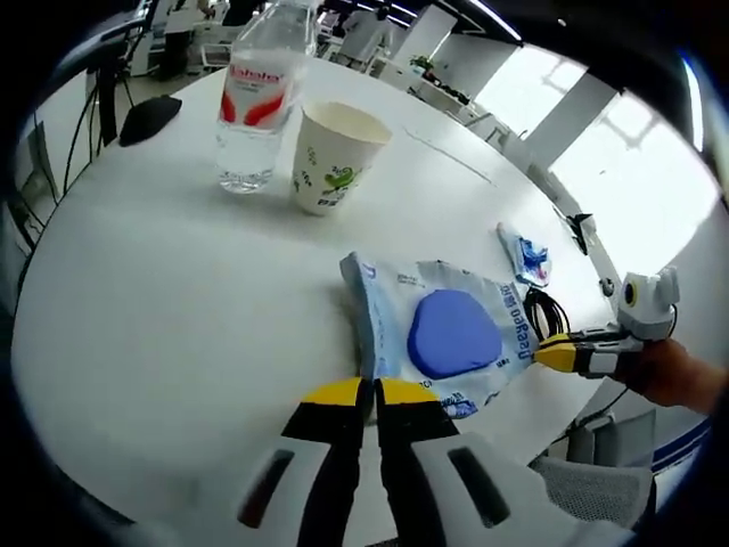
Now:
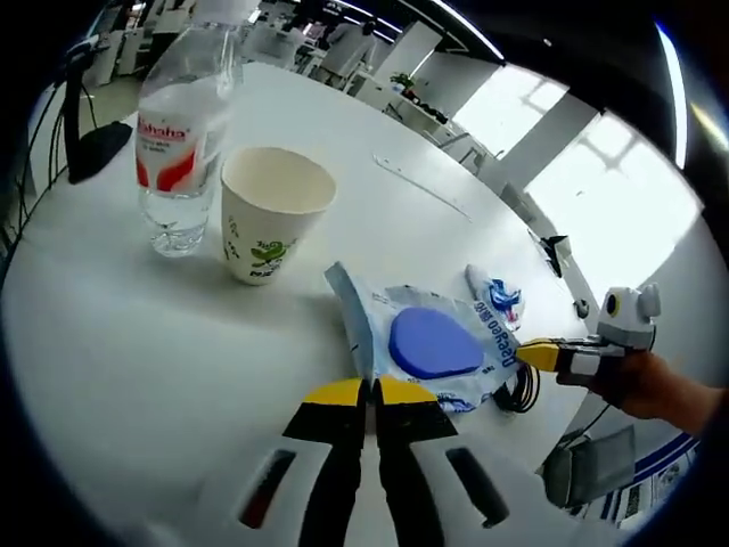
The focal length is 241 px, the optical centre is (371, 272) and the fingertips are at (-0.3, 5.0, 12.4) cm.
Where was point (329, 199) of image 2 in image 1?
[388, 139]
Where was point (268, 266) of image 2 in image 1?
[335, 194]
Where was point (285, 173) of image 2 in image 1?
[347, 123]
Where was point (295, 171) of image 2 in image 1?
[359, 121]
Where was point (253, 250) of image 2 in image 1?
[327, 175]
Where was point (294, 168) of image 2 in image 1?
[357, 118]
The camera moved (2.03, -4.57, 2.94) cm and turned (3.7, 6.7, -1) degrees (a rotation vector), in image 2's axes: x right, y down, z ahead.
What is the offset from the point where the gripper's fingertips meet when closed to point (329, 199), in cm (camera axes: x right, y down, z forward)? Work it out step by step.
Match in image 1: (388, 139)
Lens distortion: too large to triangulate
Estimated depth ≈ 13.8 cm
Right of the camera ≈ -2.5 cm
Down from the camera ≈ -4.3 cm
Offset = (right, down, depth) − fingertips = (-2.5, -4.3, 13.8) − (-0.3, 5.0, 12.4) = (-2.2, -9.3, 1.4) cm
Would closing now pinch that exact spot? no
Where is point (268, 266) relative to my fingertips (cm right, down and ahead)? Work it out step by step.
Match in image 1: (335, 194)
Lens distortion: small
With the camera's turn undone = (335, 194) rotated by (-3.7, -6.7, 1) degrees = (308, 208)
Disparity in y = 208 − 266 = -58 px
Pixels from centre = 208 − 272 = -64 px
Depth = (focal length × move down − pixels from centre × move ahead) / disparity = (241 × (-4.57) − (-64) × 2.94) / (-58) = (-1101.37 − (-188.16)) / (-58) = -913.21 / (-58) = 15.7 cm
Right of the camera ≈ -7.2 cm
Down from the camera ≈ -0.5 cm
Offset = (right, down, depth) − fingertips = (-7.2, -0.5, 15.7) − (-0.3, 5.0, 12.4) = (-6.9, -5.5, 3.3) cm
Would closing now pinch that exact spot? no
